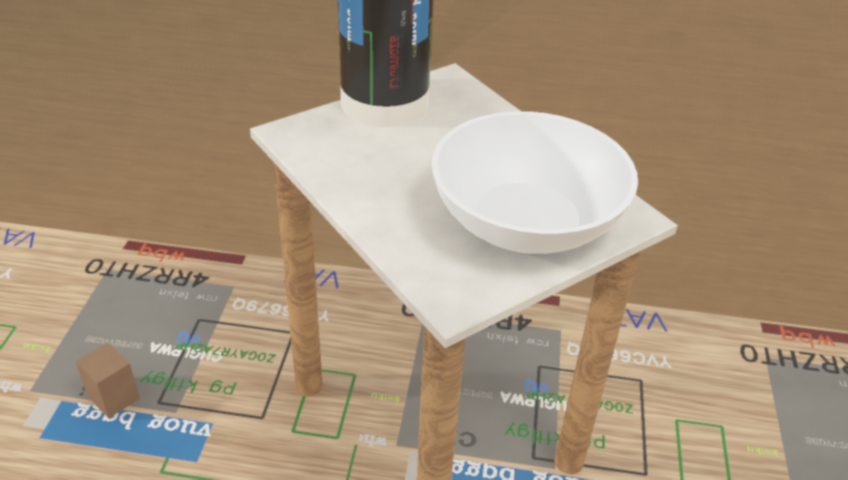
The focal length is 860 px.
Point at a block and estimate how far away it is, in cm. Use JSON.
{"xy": [108, 379], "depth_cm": 64.3}
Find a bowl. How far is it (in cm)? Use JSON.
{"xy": [533, 180], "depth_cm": 50.2}
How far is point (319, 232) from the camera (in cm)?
201.4
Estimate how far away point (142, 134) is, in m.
2.293
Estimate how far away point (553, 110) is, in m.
2.454
